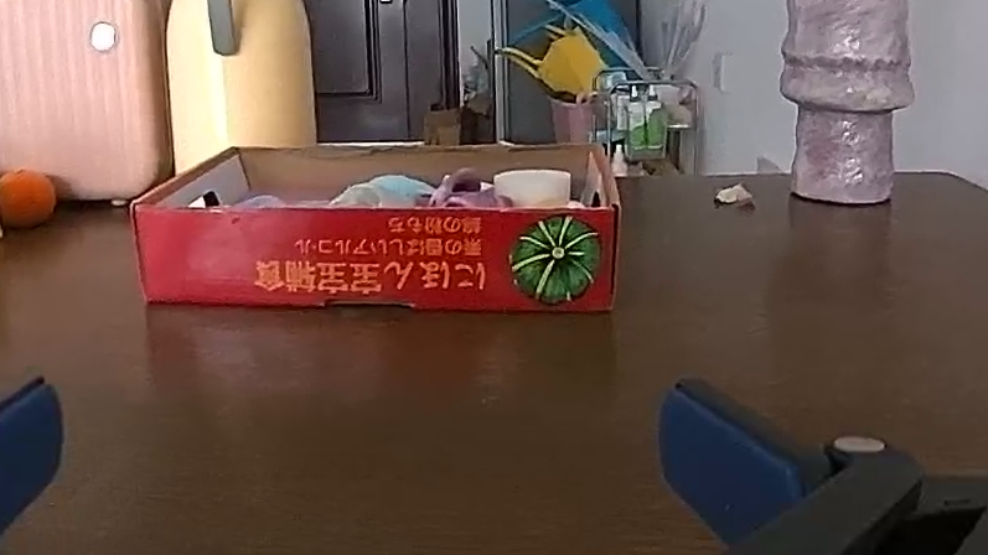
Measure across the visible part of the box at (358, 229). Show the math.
Real size ≈ 32.2 cm
Edge pixels: (134, 229), (616, 229)
Size in pixels = 616 − 134 = 482 px
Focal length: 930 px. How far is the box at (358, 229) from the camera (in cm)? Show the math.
Depth = focal length × real size / size in pixels = 930 × 32.2 / 482 = 62.1 cm
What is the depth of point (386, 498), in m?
0.38
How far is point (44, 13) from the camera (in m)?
0.88
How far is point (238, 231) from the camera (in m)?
0.61
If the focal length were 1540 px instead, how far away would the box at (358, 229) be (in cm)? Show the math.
Depth = focal length × real size / size in pixels = 1540 × 32.2 / 482 = 102.9 cm
